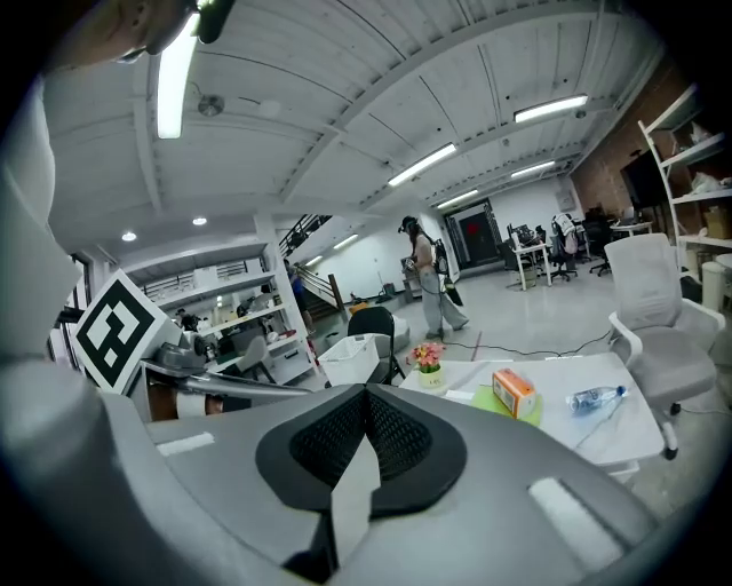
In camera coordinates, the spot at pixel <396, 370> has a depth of 1.02 metres.
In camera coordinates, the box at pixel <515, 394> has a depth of 0.37 metres.
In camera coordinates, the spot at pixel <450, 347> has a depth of 1.81 metres.
